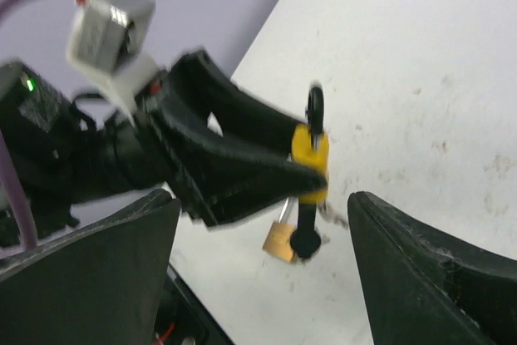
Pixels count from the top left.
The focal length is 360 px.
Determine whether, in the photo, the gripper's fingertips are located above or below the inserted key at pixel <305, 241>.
above

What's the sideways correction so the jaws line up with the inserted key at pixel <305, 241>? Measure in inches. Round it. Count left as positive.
-1

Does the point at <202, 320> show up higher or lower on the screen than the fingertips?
lower

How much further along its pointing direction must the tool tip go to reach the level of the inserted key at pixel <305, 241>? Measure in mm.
32

